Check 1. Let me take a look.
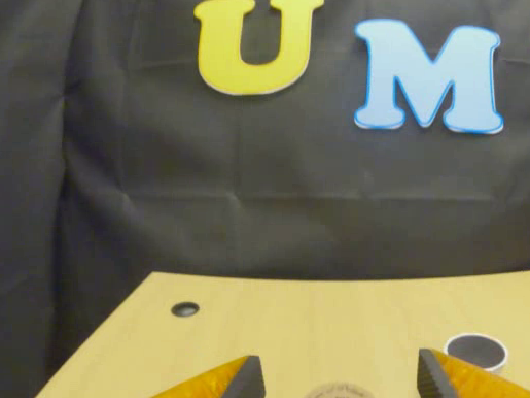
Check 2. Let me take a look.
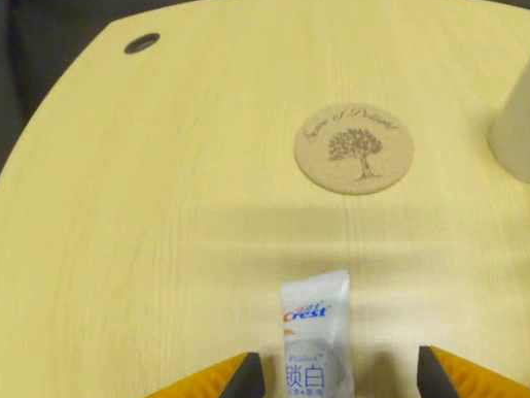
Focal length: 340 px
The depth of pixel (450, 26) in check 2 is thirty-six centimetres.
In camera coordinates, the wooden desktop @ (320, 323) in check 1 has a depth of fifty-eight centimetres.
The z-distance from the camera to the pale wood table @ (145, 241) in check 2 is twenty-four centimetres.
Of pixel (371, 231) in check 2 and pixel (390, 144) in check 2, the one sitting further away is pixel (390, 144) in check 2.
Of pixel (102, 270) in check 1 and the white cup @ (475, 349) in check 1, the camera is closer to the white cup @ (475, 349) in check 1.
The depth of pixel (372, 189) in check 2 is twenty-three centimetres.
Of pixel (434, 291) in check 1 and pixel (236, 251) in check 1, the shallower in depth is pixel (434, 291) in check 1.
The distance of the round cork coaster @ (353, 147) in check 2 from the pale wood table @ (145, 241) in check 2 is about eighteen centimetres.
